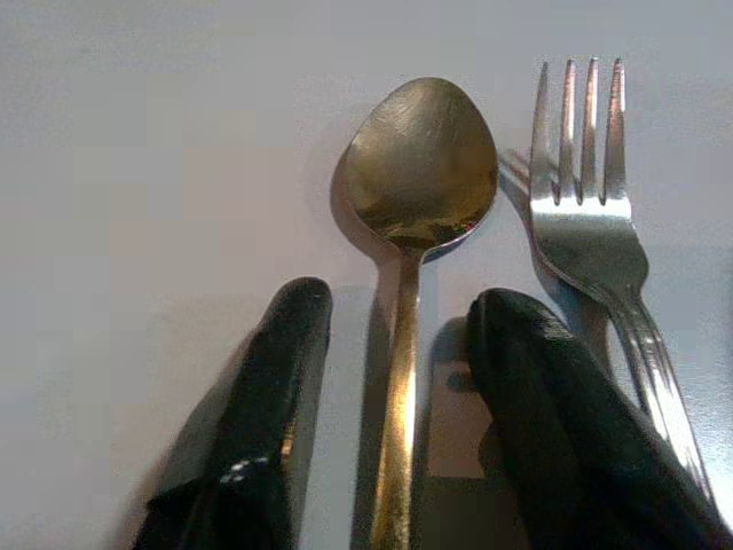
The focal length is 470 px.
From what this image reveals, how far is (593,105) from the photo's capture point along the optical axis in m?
0.127

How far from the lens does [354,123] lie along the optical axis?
0.140 metres

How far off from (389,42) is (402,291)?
0.357 feet

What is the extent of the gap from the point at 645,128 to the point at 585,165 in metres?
0.034

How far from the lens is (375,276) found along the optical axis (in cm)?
11.5

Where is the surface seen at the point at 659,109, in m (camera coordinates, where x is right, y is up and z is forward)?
(0.085, 0.049, 0.138)

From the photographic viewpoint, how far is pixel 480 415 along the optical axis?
0.095 m

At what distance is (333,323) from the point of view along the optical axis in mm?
109

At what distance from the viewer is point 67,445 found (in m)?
0.095

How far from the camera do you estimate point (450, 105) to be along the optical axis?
0.427 ft

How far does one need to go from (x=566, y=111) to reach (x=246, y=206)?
9.2 cm

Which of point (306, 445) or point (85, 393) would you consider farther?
point (85, 393)

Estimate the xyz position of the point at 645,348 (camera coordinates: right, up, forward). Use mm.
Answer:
(53, -15, 91)

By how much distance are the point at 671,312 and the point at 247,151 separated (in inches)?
4.71

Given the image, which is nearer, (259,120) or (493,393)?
(493,393)

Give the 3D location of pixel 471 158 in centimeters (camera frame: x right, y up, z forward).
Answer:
(2.6, 3.1, 12.4)

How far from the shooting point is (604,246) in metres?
0.110

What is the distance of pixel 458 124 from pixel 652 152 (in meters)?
0.055

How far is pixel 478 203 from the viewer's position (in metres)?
0.119

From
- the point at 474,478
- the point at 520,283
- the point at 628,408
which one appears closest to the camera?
the point at 628,408

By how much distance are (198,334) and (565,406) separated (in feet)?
0.261

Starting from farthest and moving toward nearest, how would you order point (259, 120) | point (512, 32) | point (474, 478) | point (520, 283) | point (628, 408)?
1. point (512, 32)
2. point (259, 120)
3. point (520, 283)
4. point (474, 478)
5. point (628, 408)
